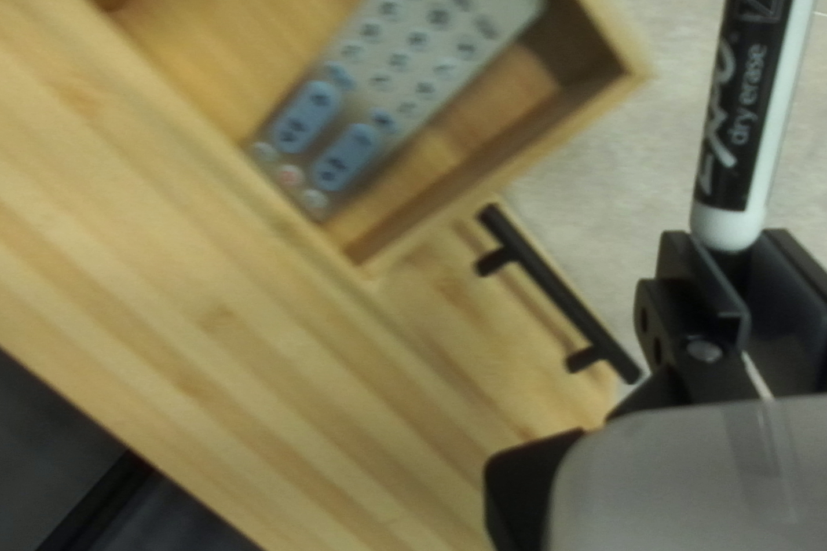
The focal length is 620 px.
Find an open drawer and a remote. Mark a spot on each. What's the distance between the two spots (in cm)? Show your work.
Open drawer: at (508, 169), depth: about 22.1 cm
Remote: at (415, 65), depth: about 24.5 cm
Offset across the image: about 5.8 cm
Depth offset = 24.5 - 22.1 = 2.4 cm
Total distance = sqrt(offset across the image^2 + depth offset^2) = sqrt(5.8^2 + 2.4^2) = 6.3 cm
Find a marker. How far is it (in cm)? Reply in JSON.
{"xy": [751, 88], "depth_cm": 13.2}
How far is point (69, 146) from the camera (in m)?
0.238
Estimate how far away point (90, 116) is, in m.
0.230
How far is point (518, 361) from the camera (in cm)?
31.7
